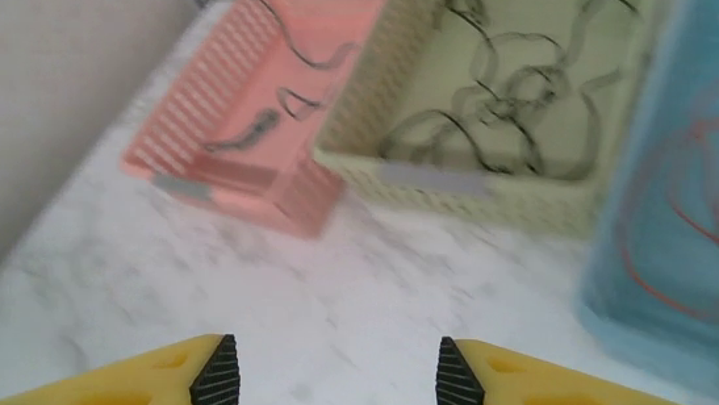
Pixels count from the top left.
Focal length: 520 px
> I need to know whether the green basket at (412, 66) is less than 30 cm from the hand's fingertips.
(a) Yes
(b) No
(b) No
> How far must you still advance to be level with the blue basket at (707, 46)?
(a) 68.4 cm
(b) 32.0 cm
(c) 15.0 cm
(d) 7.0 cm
(b) 32.0 cm
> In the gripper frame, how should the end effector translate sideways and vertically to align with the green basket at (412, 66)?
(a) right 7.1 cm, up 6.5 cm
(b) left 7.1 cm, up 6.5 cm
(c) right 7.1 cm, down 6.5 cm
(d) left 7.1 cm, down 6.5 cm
(c) right 7.1 cm, down 6.5 cm
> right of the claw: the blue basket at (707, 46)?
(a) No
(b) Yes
(b) Yes
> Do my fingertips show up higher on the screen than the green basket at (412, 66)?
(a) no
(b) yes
(a) no
